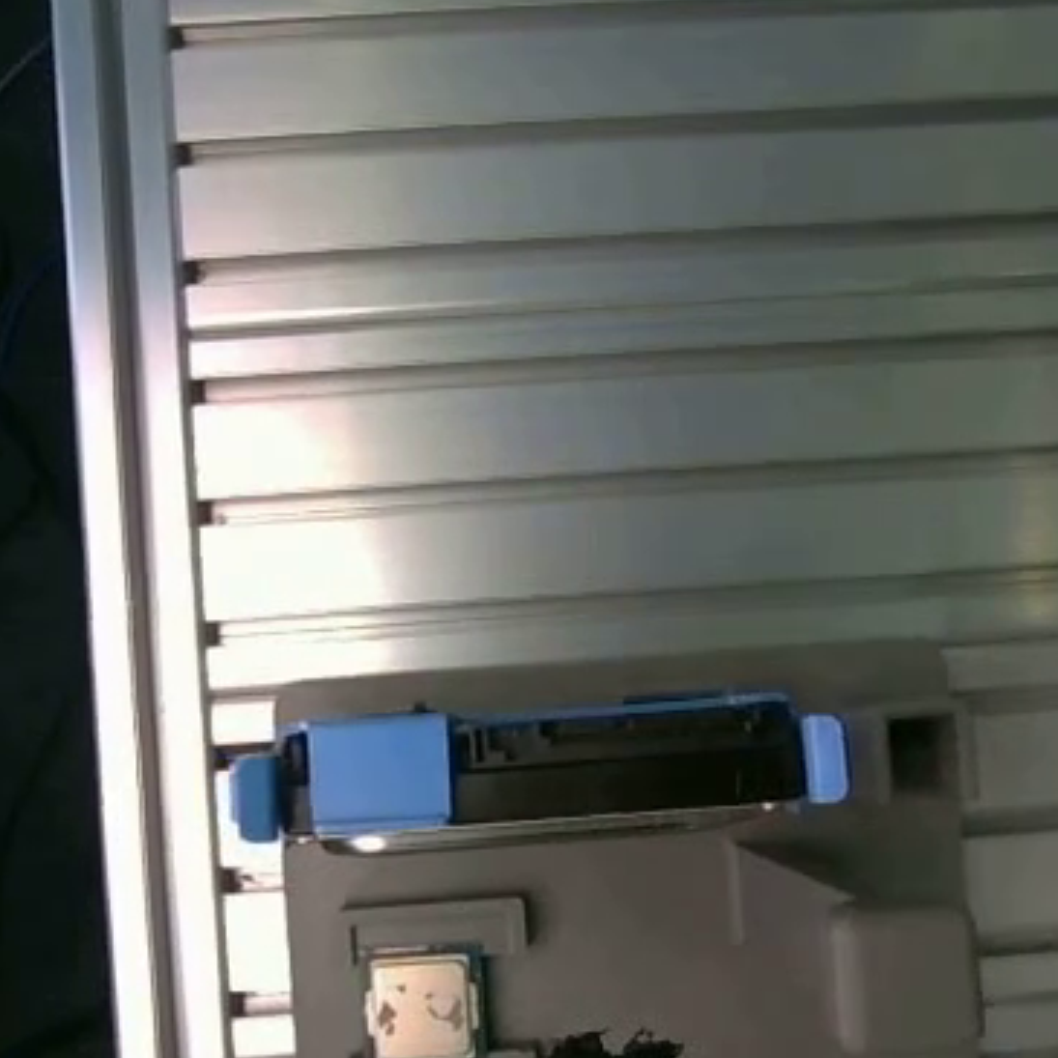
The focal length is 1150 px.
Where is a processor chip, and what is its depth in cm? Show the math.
Position in the image: (421, 1004)
Endpoints: (367, 1011), (485, 1004)
Span in pixels = √((485 − 367)² + (1011 − 1004)²) = 118 px
Real span ≈ 3.6 cm
Distance from the camera = focal length × real span ÷ span in pixels = 1150 × 3.6 ÷ 118 = 35.1 cm
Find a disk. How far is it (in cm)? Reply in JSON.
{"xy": [546, 775], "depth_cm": 21.7}
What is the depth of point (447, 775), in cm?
21.2
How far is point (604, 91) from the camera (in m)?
0.379
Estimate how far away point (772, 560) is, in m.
0.376
